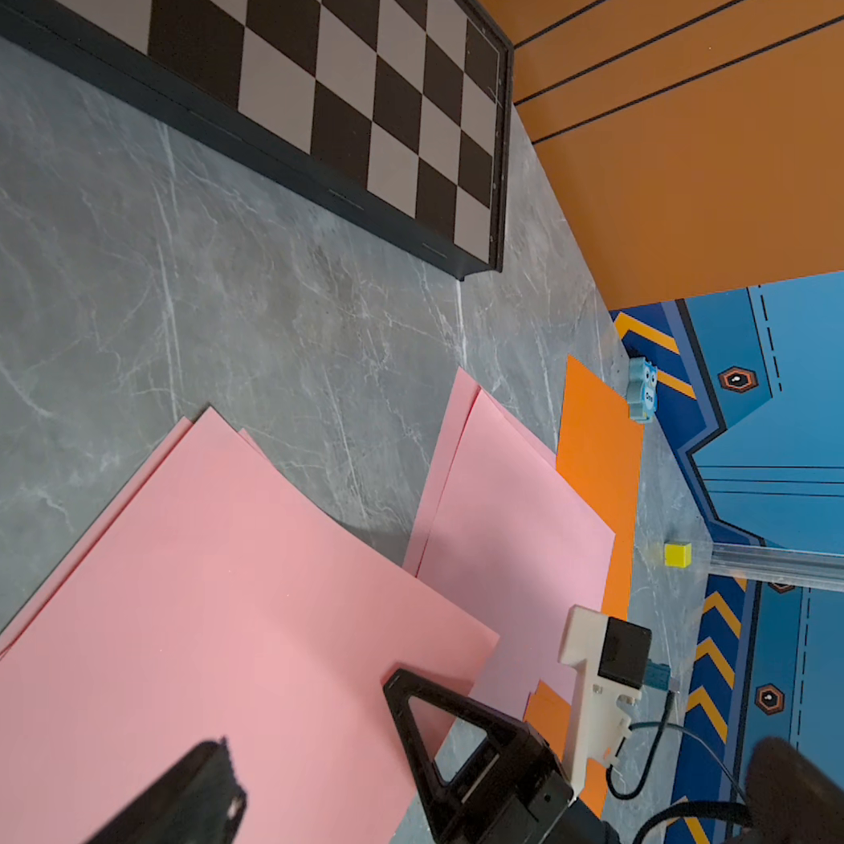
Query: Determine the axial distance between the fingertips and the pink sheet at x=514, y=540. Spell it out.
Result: thirty-three centimetres
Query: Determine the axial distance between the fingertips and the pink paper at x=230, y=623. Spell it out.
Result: fifteen centimetres
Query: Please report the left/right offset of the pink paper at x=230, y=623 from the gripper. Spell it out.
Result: left: thirteen centimetres
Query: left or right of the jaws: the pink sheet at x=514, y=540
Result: right
